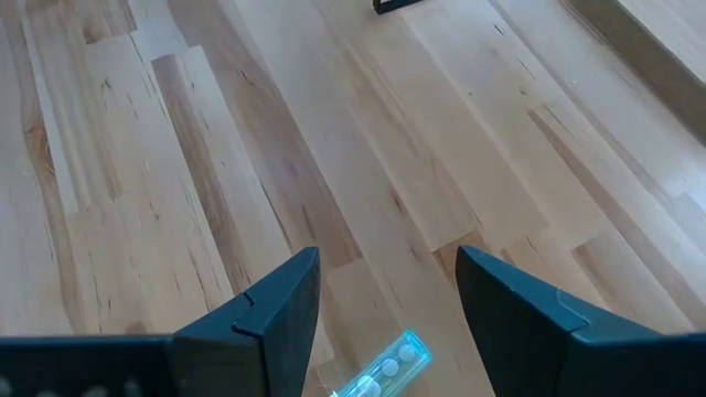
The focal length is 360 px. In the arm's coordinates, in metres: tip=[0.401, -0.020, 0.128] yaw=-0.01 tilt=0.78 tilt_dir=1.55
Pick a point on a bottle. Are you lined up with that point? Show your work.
Bottle: pixel (380, 373)
Going straight down, the gripper lands at: (374, 312)
Offset right in the image ~ 0.002 m
Offset up in the image ~ -0.036 m
Image right, in the arm's axes = (cos(yaw), sin(yaw)) = (cos(-0.01), sin(-0.01)) = (1.000, -0.010)
Image up, in the arm's axes = (-sin(yaw), cos(yaw)) = (0.010, 1.000)
Move = offset right * image right + offset up * image up = 0.002 * (1.000, -0.010) + (-0.036) * (0.010, 1.000) = (0.002, -0.036) m
Goal = tip + move = (0.401, -0.020) + (0.002, -0.036) = (0.403, -0.056) m
Distance to move = sqrt(0.002**2 + (-0.036)**2) = 0.036 m
Lined up (within 0.02 m)? 0.036 >= 0.02, so no
